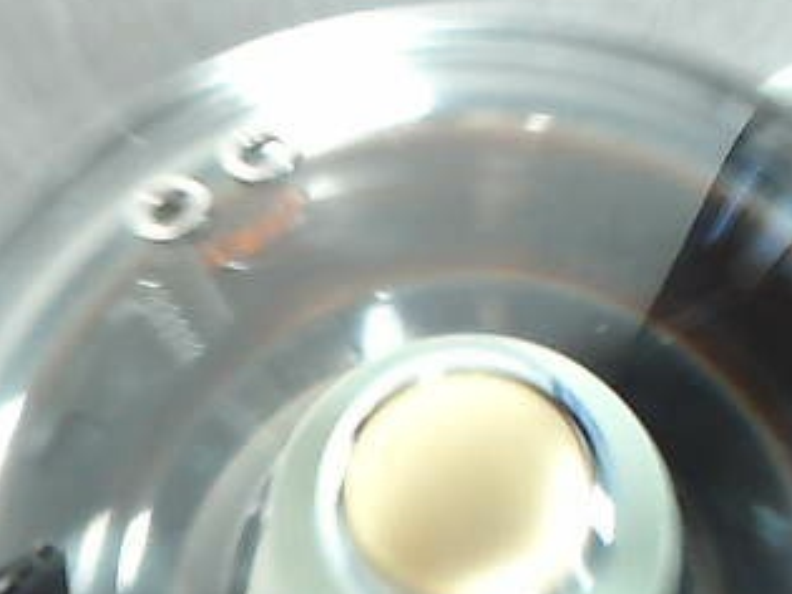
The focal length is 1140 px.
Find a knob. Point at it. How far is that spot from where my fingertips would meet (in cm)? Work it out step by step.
Where the fingertips would meet: pixel (452, 576), depth ≈ 13.3 cm
Knob: pixel (461, 544), depth ≈ 17.4 cm
Ahead = object depth - fingertip depth = 17.4 - 13.3 = 4.1 cm
Right of the fingertips ≈ 0.1 cm
Down from the fingertips ≈ 0.3 cm
Straight-line distance = sqrt(ahead^2 + right^2 + down^2) = sqrt(4.1^2 + 0.1^2 + 0.3^2) = 4.1 cm
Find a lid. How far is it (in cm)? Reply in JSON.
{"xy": [81, 368], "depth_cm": 25.6}
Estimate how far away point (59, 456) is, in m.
0.256
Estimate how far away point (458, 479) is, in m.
0.176
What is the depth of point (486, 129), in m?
0.272
